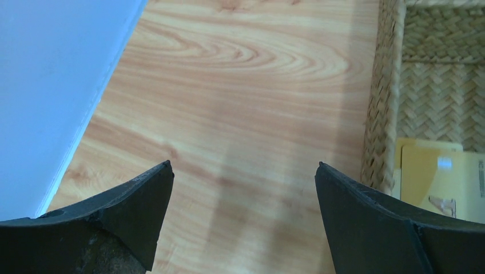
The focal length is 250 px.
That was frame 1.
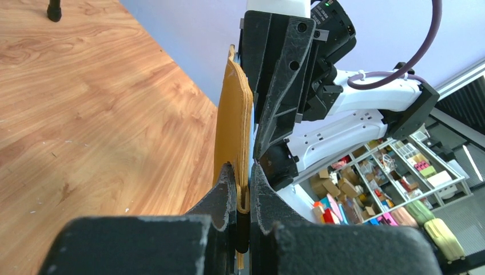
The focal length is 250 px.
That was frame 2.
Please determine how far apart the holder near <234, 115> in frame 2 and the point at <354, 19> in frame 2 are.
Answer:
My estimate is 673 mm.
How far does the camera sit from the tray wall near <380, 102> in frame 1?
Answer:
Maybe 157 mm.
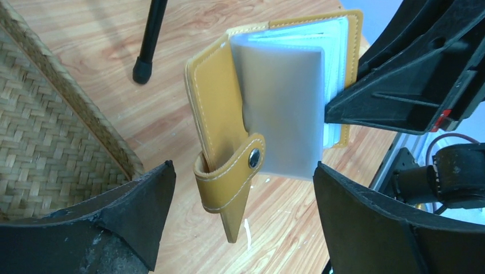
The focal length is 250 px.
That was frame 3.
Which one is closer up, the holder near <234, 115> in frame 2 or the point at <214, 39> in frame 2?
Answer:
That would be the holder near <234, 115> in frame 2.
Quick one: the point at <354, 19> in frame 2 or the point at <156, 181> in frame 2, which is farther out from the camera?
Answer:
The more distant is the point at <354, 19> in frame 2.
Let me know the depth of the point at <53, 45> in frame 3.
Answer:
The point at <53, 45> in frame 3 sits about 237 mm away.
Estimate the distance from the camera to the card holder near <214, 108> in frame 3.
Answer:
The camera is 113 mm from the card holder near <214, 108> in frame 3.
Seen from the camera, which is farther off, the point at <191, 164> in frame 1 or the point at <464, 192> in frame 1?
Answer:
the point at <191, 164> in frame 1
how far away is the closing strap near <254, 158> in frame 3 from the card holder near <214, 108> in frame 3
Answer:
Estimated: 33 mm.
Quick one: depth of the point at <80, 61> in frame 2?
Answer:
Maybe 392 mm.
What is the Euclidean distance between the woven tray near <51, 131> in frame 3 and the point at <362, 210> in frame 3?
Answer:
~249 mm
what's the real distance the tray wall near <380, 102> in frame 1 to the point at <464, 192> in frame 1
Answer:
Around 86 mm.
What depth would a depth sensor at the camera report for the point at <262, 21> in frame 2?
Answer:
I'd estimate 204 mm.
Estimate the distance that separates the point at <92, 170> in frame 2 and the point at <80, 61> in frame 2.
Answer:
Looks like 200 mm.
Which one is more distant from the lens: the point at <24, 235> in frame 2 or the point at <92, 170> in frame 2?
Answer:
I think the point at <92, 170> in frame 2.
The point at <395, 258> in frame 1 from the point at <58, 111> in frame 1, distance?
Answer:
~334 mm
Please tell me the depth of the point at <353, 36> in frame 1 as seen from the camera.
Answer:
About 221 mm from the camera.
